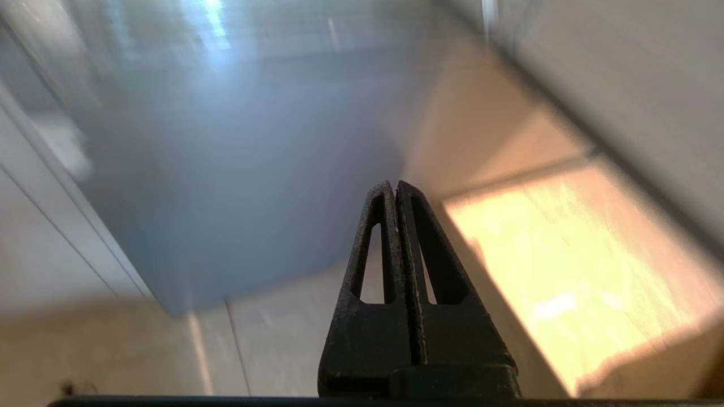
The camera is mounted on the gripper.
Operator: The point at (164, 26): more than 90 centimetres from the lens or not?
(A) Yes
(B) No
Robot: (B) No
